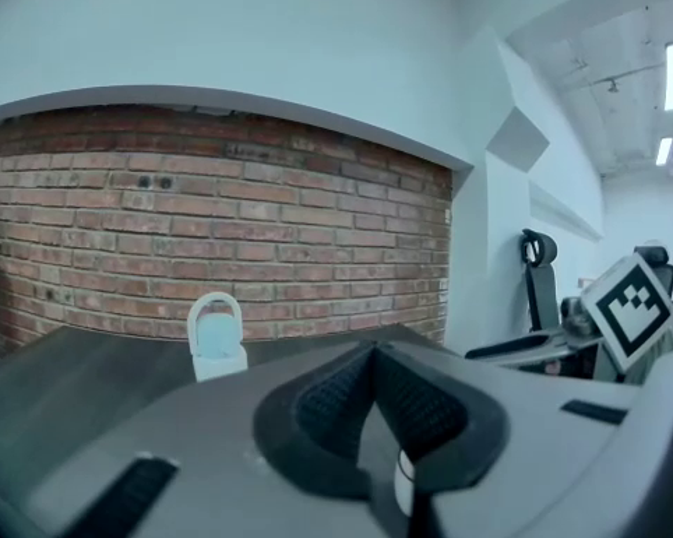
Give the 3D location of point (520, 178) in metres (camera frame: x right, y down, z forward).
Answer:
(0.861, -0.416, 0.704)

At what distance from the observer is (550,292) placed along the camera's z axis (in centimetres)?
63.2

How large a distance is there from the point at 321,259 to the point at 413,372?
1.974 ft

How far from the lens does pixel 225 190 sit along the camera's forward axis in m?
0.558

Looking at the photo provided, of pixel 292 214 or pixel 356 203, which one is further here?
pixel 356 203

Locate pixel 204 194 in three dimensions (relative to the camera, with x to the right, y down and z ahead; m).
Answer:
(-0.379, -0.196, 0.542)

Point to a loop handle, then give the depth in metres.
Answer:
(217, 336), 0.299 metres

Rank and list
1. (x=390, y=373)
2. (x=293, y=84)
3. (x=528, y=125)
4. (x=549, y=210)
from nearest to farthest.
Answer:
(x=390, y=373), (x=293, y=84), (x=528, y=125), (x=549, y=210)

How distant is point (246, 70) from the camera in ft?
1.312

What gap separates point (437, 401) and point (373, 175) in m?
0.739

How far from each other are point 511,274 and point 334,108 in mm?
935

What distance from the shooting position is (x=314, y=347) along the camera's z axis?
61.2cm

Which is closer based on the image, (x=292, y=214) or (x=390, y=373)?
(x=390, y=373)

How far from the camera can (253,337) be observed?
2.060ft

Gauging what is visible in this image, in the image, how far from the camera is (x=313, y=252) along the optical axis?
65.9 cm

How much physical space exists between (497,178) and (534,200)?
0.803 metres

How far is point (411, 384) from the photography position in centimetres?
7.9

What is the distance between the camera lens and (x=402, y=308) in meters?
0.787
